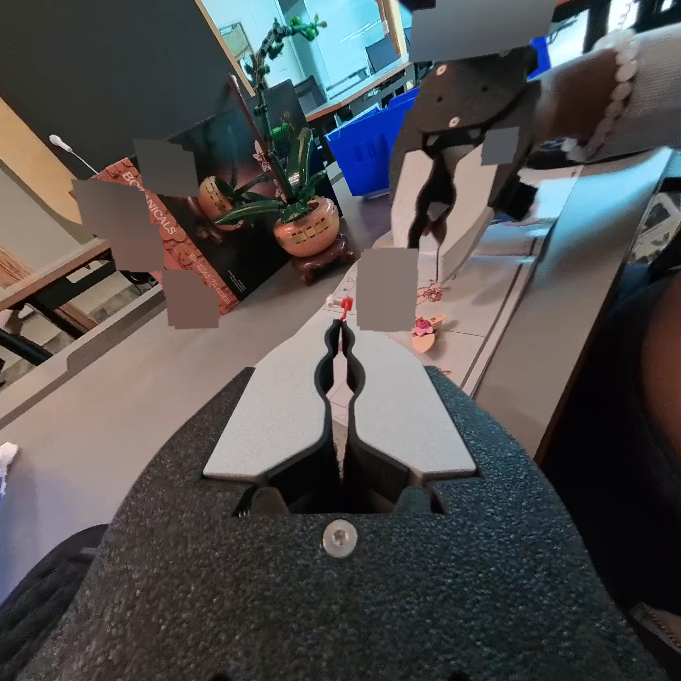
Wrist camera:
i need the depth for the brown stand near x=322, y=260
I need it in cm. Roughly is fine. The brown stand near x=322, y=260 sits about 34 centimetres away.
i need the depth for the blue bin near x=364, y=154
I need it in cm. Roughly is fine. The blue bin near x=364, y=154 sits about 45 centimetres away.
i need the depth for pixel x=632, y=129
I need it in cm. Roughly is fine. Pixel x=632, y=129 sits about 20 centimetres away.
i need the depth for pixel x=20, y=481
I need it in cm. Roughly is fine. Pixel x=20, y=481 sits about 29 centimetres away.
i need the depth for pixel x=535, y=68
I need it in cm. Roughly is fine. Pixel x=535, y=68 sits about 17 centimetres away.
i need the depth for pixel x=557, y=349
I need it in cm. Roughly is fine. Pixel x=557, y=349 sits about 17 centimetres away.
